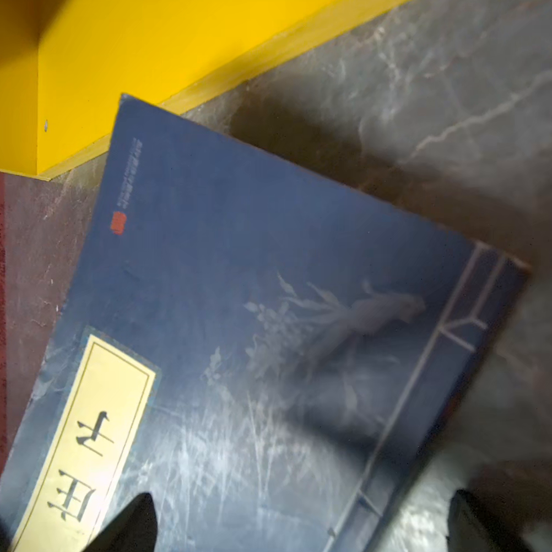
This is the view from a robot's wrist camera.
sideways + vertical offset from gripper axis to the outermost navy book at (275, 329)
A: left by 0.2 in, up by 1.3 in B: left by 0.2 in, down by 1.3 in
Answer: A
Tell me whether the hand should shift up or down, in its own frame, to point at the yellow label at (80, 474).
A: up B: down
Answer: B
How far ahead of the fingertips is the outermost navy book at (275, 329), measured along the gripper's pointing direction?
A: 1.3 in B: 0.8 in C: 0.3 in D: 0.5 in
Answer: A
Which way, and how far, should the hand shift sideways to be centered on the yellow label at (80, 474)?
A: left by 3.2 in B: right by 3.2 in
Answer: A
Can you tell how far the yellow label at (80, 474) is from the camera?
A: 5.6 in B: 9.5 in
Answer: A
